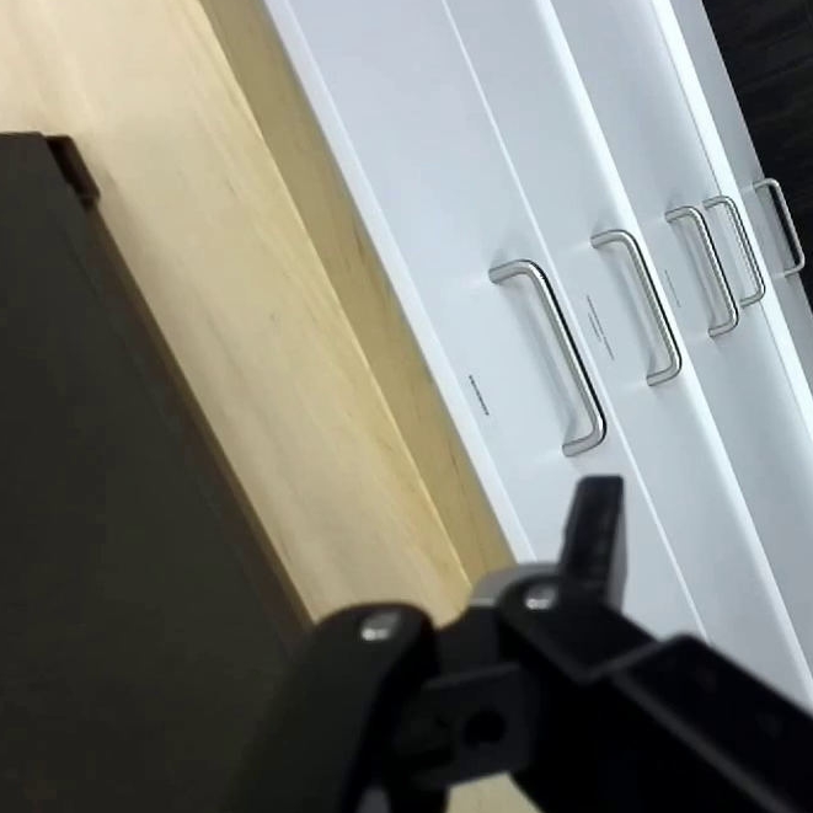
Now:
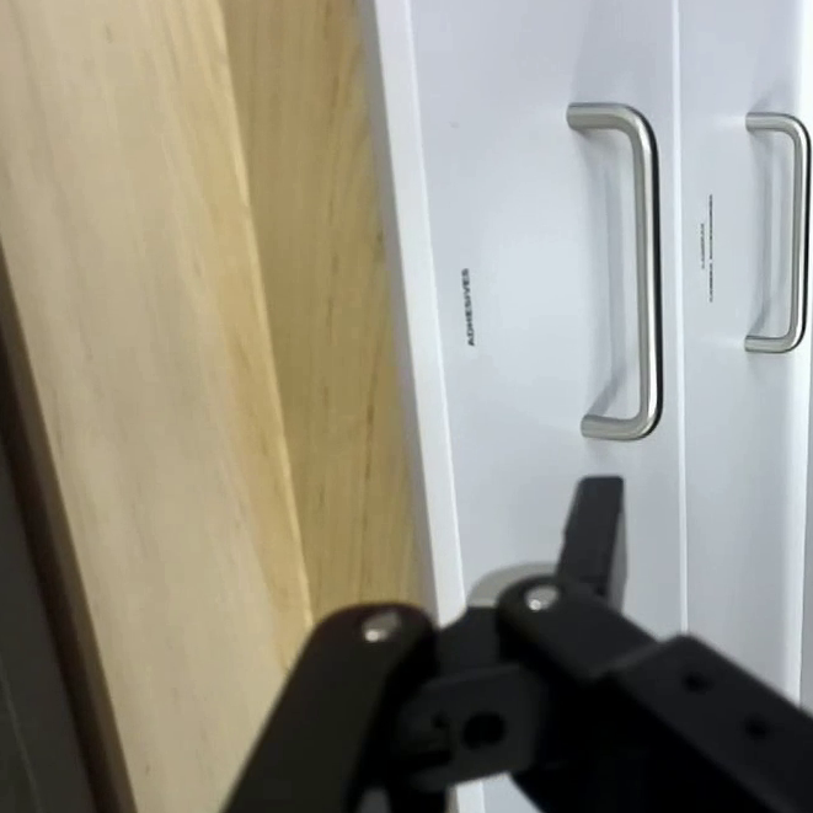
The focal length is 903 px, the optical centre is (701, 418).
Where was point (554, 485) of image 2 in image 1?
[560, 488]
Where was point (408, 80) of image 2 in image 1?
[411, 287]
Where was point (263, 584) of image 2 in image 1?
[432, 566]
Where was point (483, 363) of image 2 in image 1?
[498, 423]
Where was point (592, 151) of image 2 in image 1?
[509, 293]
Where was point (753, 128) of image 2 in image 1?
[597, 246]
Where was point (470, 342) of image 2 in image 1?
[486, 413]
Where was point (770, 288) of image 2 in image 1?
[649, 342]
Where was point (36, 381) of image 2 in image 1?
[262, 522]
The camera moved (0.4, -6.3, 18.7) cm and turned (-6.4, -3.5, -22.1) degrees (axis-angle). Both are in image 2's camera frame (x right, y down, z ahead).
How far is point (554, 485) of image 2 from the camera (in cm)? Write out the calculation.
Same point in image 1: (560, 488)
Lens distortion: small
Corrected for the turn = (560, 488) rotated by (6.4, 3.5, 22.1) degrees = (618, 342)
Disparity in y = 342 - 485 = -143 px
Pixels from centre = 342 - 418 = -76 px
Depth = (focal length * move down - pixels from centre * move ahead) / disparity = (903 * (-6.3) - (-76) * 18.7) / (-143) = (-5688.9 - (-1421.2)) / (-143) = -4267.7 / (-143) = 29.8 cm
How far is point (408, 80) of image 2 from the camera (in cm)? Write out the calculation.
Same point in image 1: (411, 287)
Lens distortion: small
Corrected for the turn = (411, 287) rotated by (6.4, 3.5, 22.1) degrees = (552, 96)
Disparity in x = 552 - 408 = 144 px
Pixels from centre = 552 - 701 = -149 px
Depth = (focal length * move right - pixels from centre * move ahead) / disparity = (903 * 0.4 - (-149) * 18.7) / 144 = (361.2 - (-2786.3)) / 144 = 3147.5 / 144 = 21.9 cm
